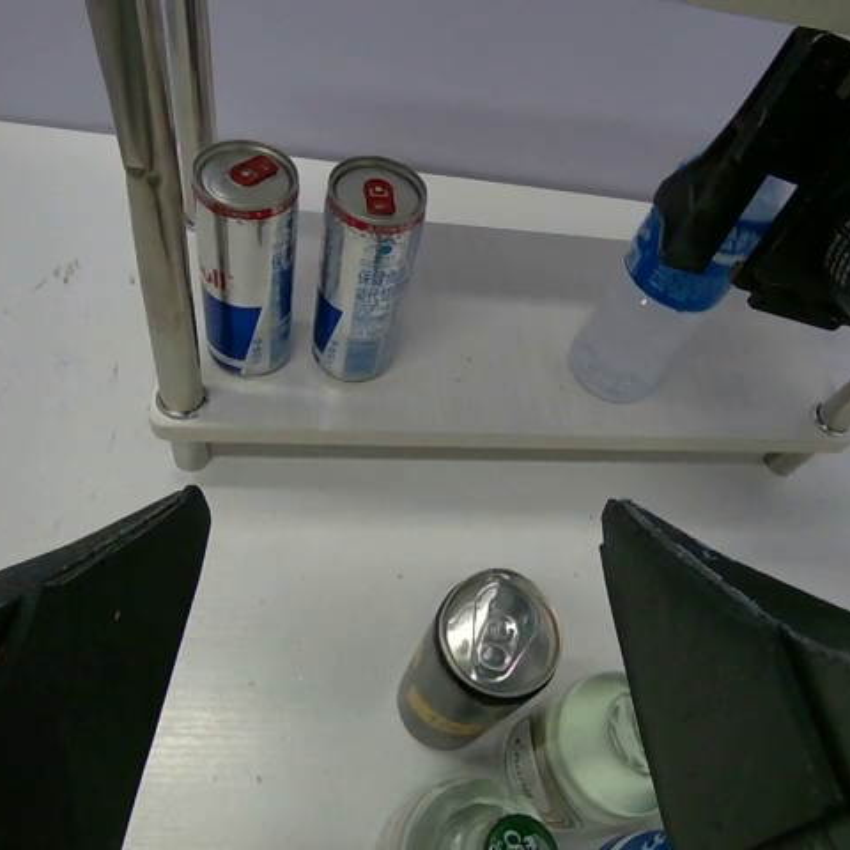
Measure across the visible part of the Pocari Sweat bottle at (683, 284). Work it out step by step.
Physical size: about 6.0 cm
Opposite edges: (630, 250), (714, 304)
Apparent size = sqrt((714 - 630)^2 + (304 - 250)^2) = 100 px
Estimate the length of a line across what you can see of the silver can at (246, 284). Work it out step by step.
Physical size: about 13.5 cm
Opposite edges: (246, 142), (246, 374)
Apparent size = 374 - 142 = 232 px
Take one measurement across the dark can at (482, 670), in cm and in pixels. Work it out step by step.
Physical size: about 5.0 cm
Opposite edges: (438, 613), (513, 711)
Apparent size = sqrt((513 - 438)^2 + (711 - 613)^2) = 123 px
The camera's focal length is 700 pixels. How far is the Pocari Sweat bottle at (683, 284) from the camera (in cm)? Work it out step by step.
Distance from the camera = focal length * physical size / apparent size = 700 * 6.0 / 100 = 42.0 cm
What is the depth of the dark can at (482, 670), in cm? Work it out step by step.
Distance from the camera = focal length * physical size / apparent size = 700 * 5.0 / 123 = 28.5 cm
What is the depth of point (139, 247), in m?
0.306
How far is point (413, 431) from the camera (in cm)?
43.8
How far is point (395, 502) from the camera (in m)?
0.479
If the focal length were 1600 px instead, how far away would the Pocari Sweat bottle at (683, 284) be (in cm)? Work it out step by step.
Distance from the camera = focal length * physical size / apparent size = 1600 * 6.0 / 100 = 96.0 cm
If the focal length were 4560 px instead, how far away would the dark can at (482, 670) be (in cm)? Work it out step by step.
Distance from the camera = focal length * physical size / apparent size = 4560 * 5.0 / 123 = 185.4 cm
